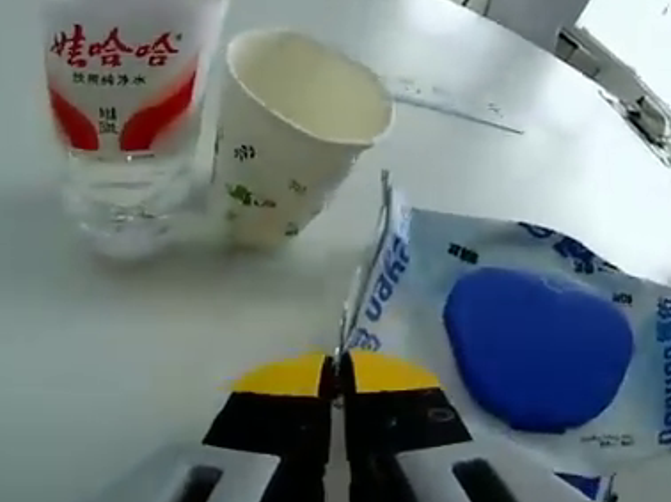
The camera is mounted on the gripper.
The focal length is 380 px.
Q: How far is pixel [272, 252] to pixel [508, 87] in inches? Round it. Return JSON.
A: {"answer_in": 19}
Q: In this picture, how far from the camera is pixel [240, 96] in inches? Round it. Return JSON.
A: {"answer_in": 4}
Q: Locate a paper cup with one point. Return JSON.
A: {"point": [288, 133]}
